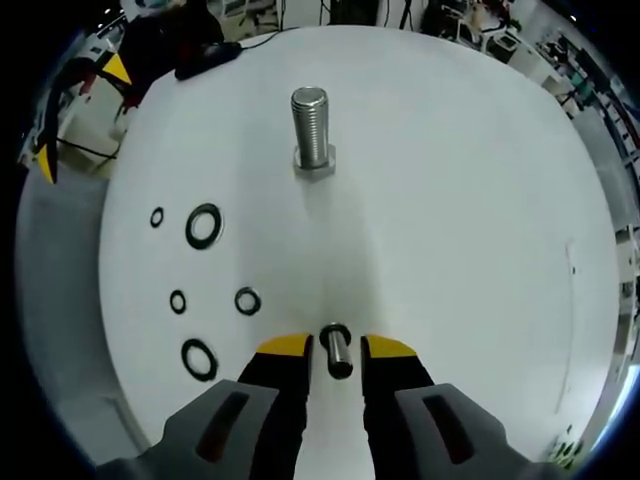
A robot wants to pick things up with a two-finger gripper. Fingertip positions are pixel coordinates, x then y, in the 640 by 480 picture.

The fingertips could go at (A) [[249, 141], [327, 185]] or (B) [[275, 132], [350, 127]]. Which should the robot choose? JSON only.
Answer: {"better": "B", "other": "misses"}

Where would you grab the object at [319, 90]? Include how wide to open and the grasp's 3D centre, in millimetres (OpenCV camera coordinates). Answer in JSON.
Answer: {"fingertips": [[274, 123], [356, 148]], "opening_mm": 56, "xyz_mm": [-9, -66, 115]}

